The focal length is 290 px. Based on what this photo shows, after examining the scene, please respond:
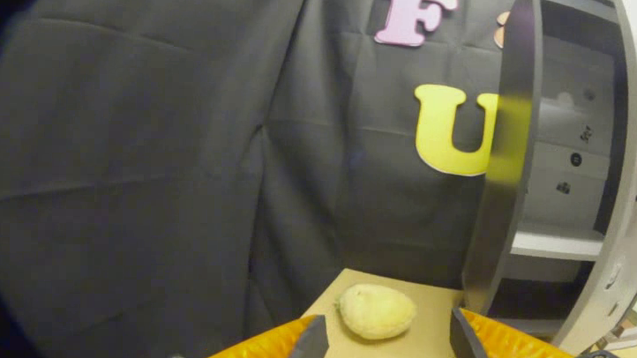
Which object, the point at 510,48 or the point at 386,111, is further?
the point at 386,111

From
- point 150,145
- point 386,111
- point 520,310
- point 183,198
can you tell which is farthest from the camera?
point 386,111

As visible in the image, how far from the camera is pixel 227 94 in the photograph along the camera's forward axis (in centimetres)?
83.4

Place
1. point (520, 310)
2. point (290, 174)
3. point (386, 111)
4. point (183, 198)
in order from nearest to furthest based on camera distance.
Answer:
point (520, 310)
point (183, 198)
point (386, 111)
point (290, 174)

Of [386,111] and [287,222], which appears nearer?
[386,111]

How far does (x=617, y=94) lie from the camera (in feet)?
1.421

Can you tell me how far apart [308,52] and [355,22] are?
0.230 m

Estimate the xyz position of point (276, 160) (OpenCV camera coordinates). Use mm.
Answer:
(-157, -78, 1032)

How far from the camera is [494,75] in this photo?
77.0 centimetres

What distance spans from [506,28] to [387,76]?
448 millimetres

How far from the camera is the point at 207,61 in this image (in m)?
0.732

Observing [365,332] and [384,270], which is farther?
[384,270]

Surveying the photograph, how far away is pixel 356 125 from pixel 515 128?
1.837ft

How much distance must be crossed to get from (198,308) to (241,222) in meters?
0.386

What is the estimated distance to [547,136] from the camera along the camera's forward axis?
22.98 inches

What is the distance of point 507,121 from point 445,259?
1.930 ft

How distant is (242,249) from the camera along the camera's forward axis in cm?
98.4

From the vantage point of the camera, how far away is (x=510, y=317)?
0.459 meters

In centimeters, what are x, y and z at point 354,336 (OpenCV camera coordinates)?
(6.5, 45.7, 61.6)

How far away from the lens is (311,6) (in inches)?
37.83

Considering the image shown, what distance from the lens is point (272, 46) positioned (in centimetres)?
93.9

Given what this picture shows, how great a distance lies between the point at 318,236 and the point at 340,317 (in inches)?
15.19

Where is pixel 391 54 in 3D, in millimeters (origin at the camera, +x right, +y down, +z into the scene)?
(236, -510, 895)
